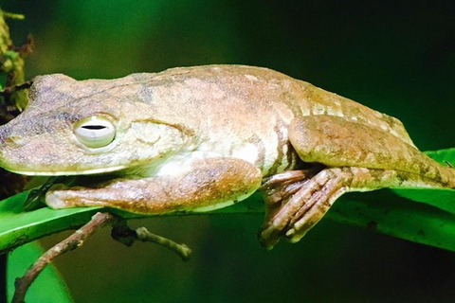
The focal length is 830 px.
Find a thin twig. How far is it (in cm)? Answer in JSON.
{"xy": [147, 237], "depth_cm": 15.6}
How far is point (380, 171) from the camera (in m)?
0.16
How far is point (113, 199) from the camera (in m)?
0.14
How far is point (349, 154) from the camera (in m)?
0.16
